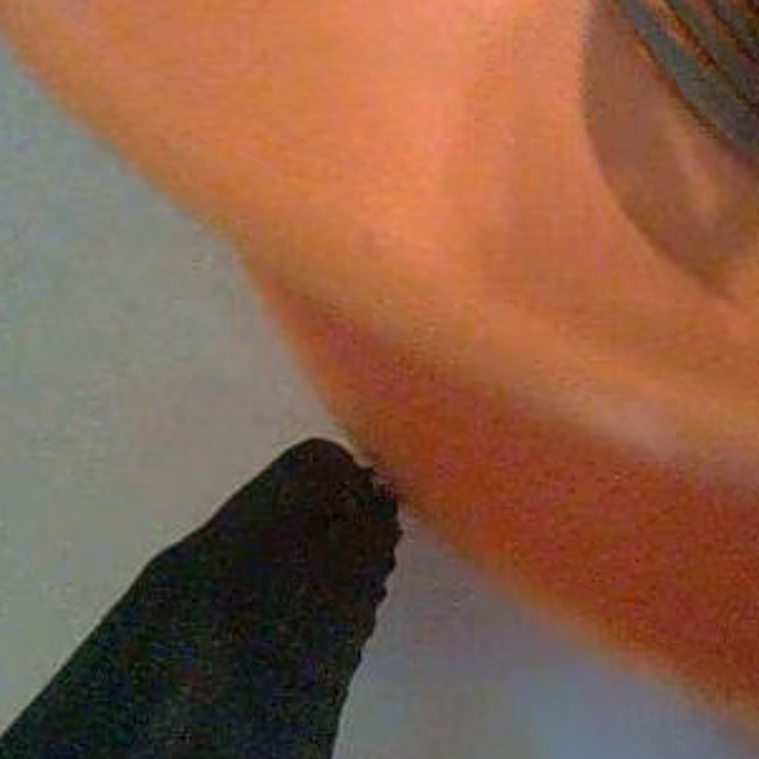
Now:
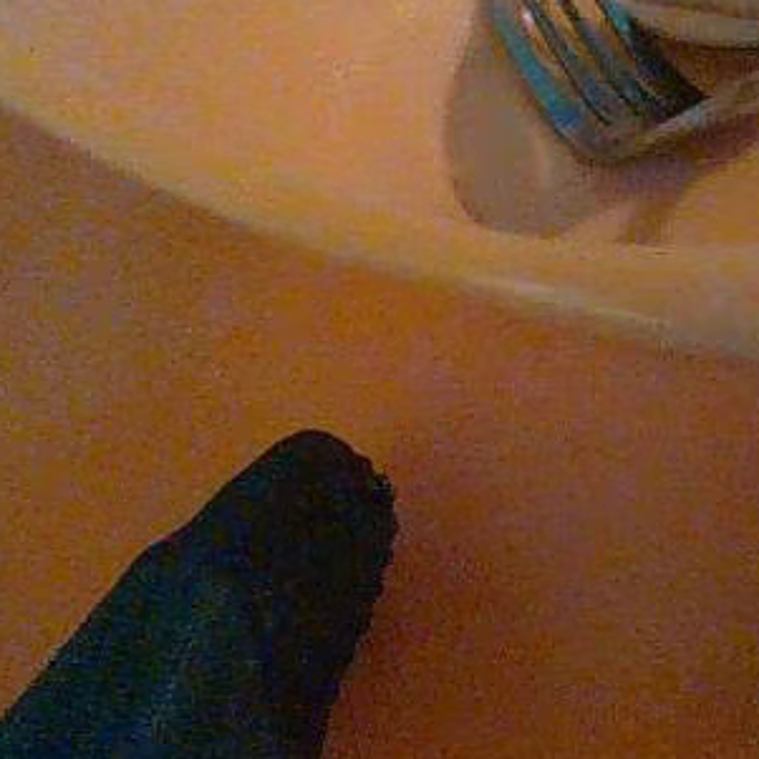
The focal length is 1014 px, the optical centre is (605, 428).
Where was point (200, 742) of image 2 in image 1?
on the gripper
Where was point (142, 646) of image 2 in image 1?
on the gripper
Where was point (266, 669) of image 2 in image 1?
on the gripper
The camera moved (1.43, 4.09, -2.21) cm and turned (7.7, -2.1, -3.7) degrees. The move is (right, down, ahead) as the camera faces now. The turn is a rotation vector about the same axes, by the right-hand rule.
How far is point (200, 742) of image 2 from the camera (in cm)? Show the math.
Match in image 1: it moves with the camera, so can't triangulate
Depth by eye ≈ 6.6 cm
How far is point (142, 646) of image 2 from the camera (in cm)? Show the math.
Match in image 1: it moves with the camera, so can't triangulate
Depth by eye ≈ 6.5 cm
